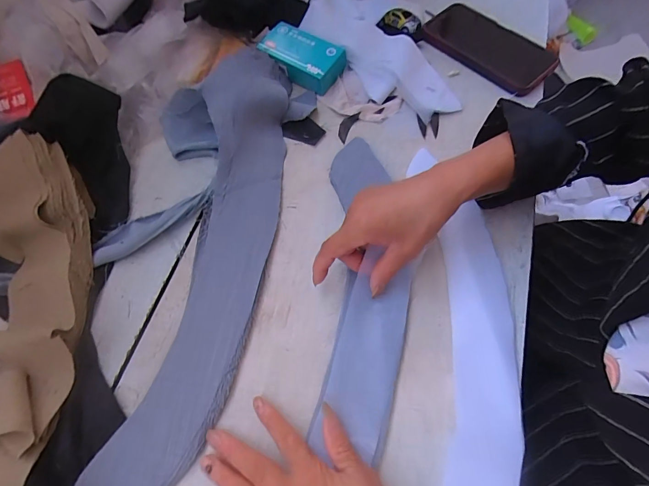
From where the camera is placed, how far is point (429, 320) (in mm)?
322

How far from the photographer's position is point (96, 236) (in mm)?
361

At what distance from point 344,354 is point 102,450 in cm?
21.2

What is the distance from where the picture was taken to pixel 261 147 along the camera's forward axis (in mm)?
402

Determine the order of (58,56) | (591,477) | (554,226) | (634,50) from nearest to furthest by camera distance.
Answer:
(591,477)
(58,56)
(554,226)
(634,50)

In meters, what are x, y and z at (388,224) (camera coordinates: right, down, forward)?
(0.051, -0.015, 0.280)

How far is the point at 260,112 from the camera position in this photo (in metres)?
0.411

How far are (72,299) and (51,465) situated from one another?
0.134m

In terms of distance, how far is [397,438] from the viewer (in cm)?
28.7

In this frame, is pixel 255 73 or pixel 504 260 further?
pixel 255 73

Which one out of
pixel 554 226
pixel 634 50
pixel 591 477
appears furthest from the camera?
pixel 634 50

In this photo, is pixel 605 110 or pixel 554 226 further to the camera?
pixel 554 226

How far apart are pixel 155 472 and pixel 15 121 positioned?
0.388 meters

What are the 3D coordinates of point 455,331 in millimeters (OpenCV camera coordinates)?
(118, 80, 318)

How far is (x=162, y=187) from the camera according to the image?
15.75 inches

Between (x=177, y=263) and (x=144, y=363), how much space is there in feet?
0.323

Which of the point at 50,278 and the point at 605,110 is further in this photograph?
the point at 50,278

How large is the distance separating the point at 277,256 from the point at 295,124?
17.3cm

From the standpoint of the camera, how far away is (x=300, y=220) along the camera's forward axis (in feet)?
1.240

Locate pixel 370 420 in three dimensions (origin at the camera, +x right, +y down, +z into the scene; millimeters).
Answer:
(38, 146, 288)

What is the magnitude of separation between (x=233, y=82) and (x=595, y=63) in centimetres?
118.4

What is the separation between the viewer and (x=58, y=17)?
0.387 metres

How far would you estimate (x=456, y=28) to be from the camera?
47.9 cm
